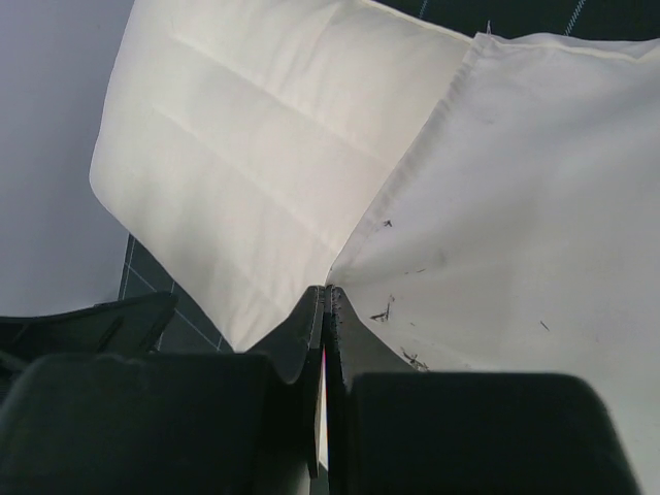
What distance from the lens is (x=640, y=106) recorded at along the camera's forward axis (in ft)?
0.552

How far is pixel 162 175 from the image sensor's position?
36.1cm

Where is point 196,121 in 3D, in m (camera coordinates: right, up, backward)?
(-0.111, 0.103, -0.329)

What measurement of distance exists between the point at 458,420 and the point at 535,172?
0.606 ft

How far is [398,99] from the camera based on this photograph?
22.9 centimetres

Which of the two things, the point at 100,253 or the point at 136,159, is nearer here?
the point at 136,159

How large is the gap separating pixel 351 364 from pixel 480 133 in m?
0.155

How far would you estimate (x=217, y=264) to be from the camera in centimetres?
33.0

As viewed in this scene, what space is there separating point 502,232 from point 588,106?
65 millimetres

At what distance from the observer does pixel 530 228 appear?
192 millimetres

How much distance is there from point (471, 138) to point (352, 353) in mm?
148

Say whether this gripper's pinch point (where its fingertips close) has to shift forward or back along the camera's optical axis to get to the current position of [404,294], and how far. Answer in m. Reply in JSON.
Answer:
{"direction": "forward", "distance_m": 0.076}

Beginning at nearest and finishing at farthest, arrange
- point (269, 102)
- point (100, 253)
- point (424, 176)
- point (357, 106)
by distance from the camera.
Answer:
point (424, 176)
point (357, 106)
point (269, 102)
point (100, 253)

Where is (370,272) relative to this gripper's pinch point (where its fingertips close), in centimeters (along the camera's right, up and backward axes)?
(2.5, 0.3, -8.2)

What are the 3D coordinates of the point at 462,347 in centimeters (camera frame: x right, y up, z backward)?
(6.9, -5.3, -21.3)

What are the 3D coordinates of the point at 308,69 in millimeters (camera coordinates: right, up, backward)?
(-15, 116, -262)

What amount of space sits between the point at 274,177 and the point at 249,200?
0.030m

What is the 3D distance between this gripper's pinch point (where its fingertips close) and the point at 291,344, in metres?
0.058

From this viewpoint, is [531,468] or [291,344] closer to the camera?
[531,468]

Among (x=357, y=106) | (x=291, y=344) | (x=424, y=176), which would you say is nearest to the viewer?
(x=291, y=344)

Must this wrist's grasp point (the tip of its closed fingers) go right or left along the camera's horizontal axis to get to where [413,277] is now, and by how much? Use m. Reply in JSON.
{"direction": "right", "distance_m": 0.047}

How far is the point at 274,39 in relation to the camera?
278 mm

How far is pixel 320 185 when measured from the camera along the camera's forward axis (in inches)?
10.36

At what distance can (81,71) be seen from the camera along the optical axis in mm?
470

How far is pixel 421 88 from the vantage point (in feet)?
0.728

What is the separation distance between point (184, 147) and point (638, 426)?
13.68 inches

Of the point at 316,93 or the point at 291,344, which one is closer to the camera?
the point at 291,344
